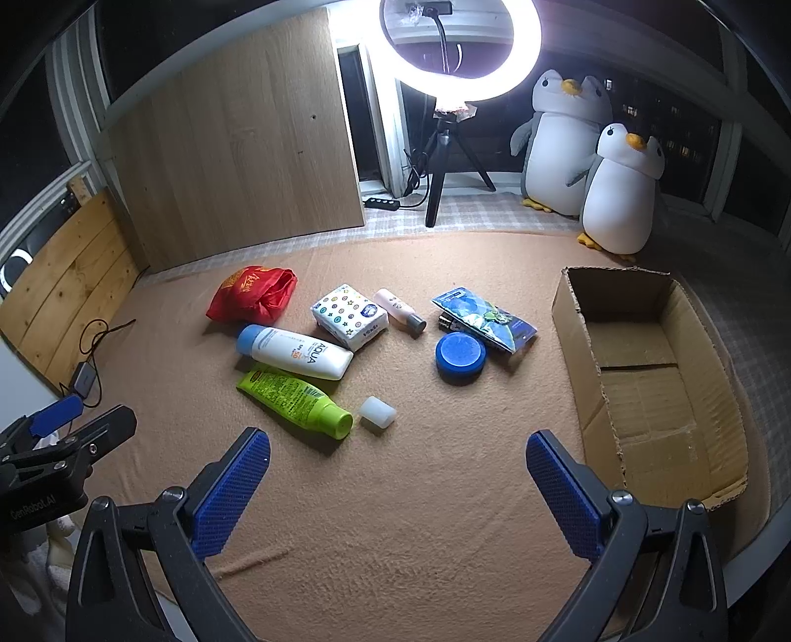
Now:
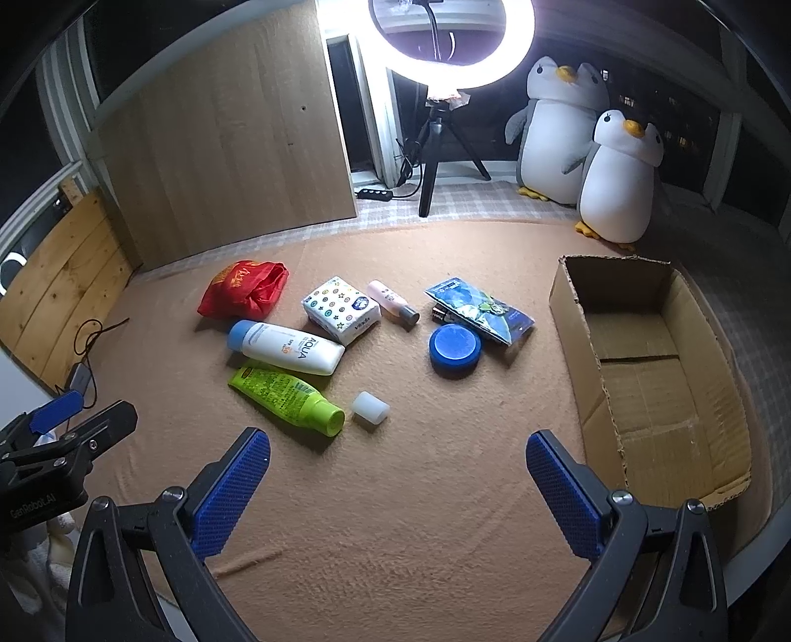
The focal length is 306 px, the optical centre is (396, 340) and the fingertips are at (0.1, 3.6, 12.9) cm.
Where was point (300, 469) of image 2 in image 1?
[307, 471]
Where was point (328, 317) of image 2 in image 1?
[337, 324]
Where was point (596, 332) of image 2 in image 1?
[597, 341]
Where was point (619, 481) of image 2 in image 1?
[618, 482]
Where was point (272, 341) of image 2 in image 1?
[281, 345]
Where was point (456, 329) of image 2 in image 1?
[461, 337]
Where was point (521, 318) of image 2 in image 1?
[525, 327]
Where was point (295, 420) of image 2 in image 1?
[304, 423]
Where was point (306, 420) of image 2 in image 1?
[315, 423]
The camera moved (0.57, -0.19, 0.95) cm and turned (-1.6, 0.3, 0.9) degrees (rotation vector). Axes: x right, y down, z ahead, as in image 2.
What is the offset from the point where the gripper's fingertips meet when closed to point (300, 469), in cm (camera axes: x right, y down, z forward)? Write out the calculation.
Same point in image 1: (307, 471)
Lens distortion: too large to triangulate
Depth by eye ≈ 25.1 cm
Right of the camera ≈ -8.7 cm
Down from the camera ≈ 11.8 cm
Offset = (right, down, depth) - fingertips = (-8.7, 11.8, 25.1) - (0.1, 3.6, 12.9) = (-8.8, 8.2, 12.2) cm
Between the fingers? no
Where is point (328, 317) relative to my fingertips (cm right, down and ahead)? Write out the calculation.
Same point in image 1: (337, 324)
Lens distortion: small
Without the rotation = (337, 324) rotated by (1.6, -0.3, -0.9) degrees = (335, 316)
Parallax in x = 335 - 328 = 7 px, too small to triangulate
Depth by eye ≈ 31.5 cm
Right of the camera = (x - centre x) * depth / focal length = (328 - 396) * 31.5 / 306 = -7.0 cm
Down from the camera = (y - centre y) * depth / focal length = (317 - 340) * 31.5 / 306 = -2.4 cm
Offset = (right, down, depth) - fingertips = (-7.0, -2.4, 31.5) - (0.1, 3.6, 12.9) = (-7.1, -6.0, 18.6) cm
Between the fingers? no
